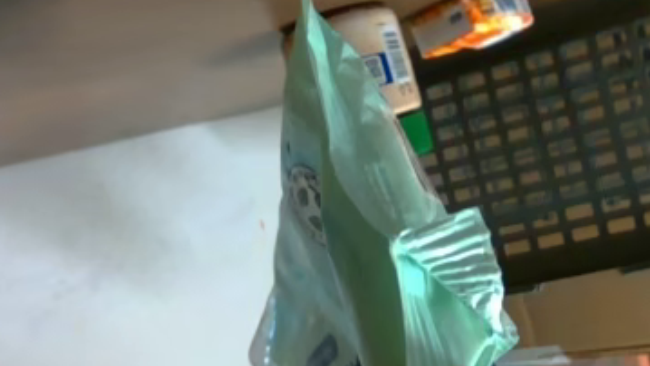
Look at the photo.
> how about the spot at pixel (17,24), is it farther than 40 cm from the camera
no
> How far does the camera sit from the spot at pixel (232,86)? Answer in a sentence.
That's 49.4 cm.
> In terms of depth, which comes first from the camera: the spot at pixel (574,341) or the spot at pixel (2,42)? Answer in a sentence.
I'd say the spot at pixel (2,42).
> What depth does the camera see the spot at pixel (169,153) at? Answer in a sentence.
The depth is 80.8 cm.
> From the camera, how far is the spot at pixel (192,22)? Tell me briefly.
Around 24.8 cm.
